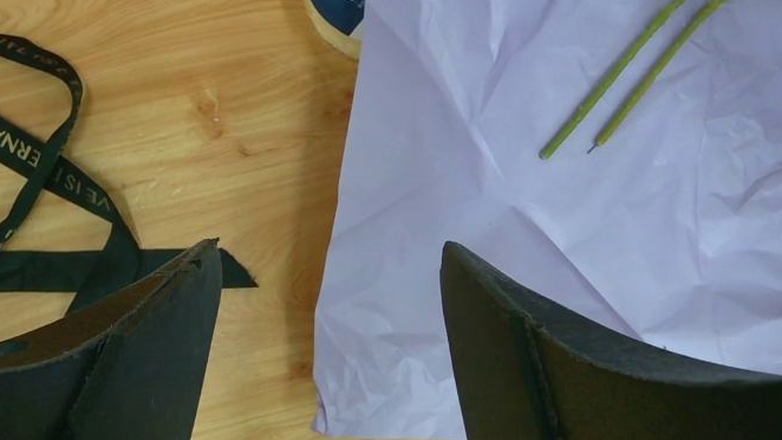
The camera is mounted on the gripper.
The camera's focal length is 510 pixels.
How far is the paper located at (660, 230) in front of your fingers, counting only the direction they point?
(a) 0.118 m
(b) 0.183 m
a
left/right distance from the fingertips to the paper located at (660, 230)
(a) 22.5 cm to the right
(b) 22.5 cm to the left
a
